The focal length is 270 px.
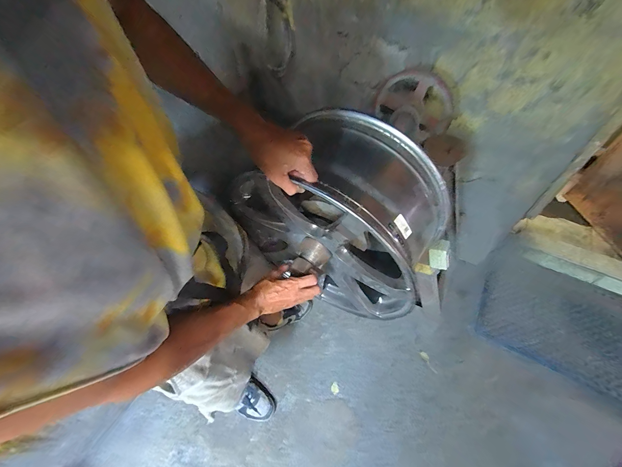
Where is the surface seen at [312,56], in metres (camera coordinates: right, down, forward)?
(0.005, -0.714, 1.086)

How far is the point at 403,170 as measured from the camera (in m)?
0.513

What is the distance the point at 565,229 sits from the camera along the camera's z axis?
1.474 metres

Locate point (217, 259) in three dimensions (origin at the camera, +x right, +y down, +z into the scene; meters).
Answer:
(-0.159, 0.044, 0.459)

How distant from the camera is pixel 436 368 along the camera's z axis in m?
1.118

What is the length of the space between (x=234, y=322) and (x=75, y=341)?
27.3 cm

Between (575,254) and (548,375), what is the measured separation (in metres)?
0.607

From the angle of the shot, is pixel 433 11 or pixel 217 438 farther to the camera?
pixel 217 438

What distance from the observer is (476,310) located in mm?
1225

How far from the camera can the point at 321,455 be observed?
97.3 cm

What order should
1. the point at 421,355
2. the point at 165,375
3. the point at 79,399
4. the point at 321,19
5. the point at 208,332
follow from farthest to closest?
the point at 421,355 → the point at 321,19 → the point at 208,332 → the point at 165,375 → the point at 79,399

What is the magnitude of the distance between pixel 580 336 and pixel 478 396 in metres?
0.517

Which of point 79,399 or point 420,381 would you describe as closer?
point 79,399

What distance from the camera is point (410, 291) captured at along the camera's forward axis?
0.501 m

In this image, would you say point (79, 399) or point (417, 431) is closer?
point (79, 399)

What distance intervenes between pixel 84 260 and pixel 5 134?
8.9 cm

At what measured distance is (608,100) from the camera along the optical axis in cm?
86.6

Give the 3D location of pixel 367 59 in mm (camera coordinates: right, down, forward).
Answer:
(250, -763, 1183)

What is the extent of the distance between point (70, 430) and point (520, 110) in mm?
1943

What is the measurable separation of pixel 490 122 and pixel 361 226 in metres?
1.047

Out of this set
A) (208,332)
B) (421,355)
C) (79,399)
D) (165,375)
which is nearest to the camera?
(79,399)

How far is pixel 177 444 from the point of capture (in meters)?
1.009

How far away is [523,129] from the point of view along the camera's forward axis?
1058 millimetres
